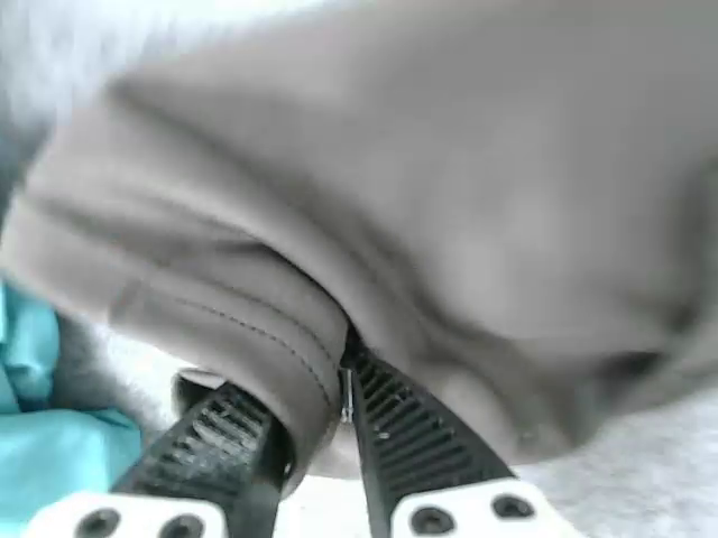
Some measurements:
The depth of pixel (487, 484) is 0.092 m.
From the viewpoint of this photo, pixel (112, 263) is 0.133 m away.
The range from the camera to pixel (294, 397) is 0.125 m.
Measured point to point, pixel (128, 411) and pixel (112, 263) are 0.087 m apart.
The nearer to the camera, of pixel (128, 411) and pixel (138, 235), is pixel (138, 235).
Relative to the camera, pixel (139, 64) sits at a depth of 0.144 m.
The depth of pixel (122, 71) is 0.145 m.
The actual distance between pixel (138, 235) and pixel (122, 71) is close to 0.048 m.
